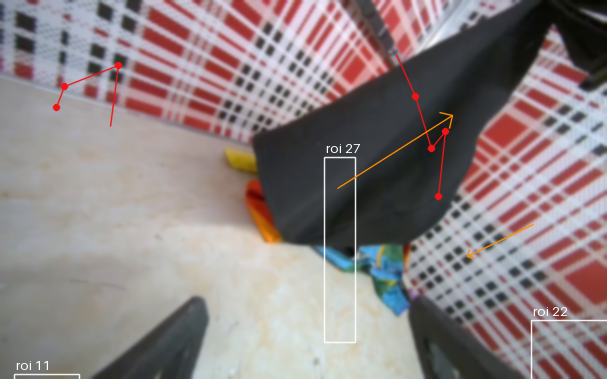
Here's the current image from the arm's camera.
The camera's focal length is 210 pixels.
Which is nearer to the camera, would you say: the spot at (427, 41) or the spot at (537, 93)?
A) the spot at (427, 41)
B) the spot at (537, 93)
B
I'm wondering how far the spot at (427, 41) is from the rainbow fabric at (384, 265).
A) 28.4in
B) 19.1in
A
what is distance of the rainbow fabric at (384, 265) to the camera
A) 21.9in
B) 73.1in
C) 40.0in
A
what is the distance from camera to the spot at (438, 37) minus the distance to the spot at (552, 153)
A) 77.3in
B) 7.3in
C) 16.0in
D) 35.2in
B
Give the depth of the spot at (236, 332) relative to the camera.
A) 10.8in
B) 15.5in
A
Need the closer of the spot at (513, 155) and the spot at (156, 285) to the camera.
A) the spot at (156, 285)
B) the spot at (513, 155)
A
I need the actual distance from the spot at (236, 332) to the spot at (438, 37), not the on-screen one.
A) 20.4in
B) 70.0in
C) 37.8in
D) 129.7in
C
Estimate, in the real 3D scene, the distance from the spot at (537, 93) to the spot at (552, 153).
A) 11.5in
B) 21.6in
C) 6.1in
C
